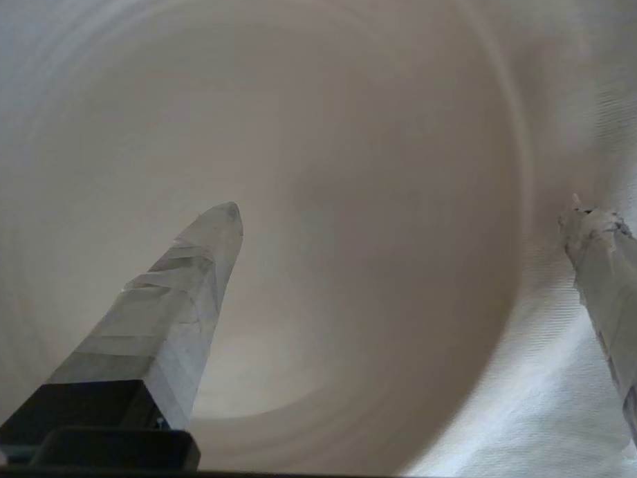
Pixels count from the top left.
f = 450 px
### Based on this photo, what's the distance between the spot at column 149, row 171 and the spot at column 375, row 130 in mm?
about 86 mm

### Please report the distance between the lens and the spot at column 359, row 239. (Unit: mm)
about 148 mm

### Measure the straight-line distance from the spot at column 364, row 173 to the spot at column 352, row 344. (Unit: mm)
about 57 mm

### At what distance from the camera does the spot at column 149, row 171 appear in mm?
about 174 mm

### Depth comparison between the spot at column 352, row 344 and the spot at column 98, row 39: which is farther?
the spot at column 98, row 39

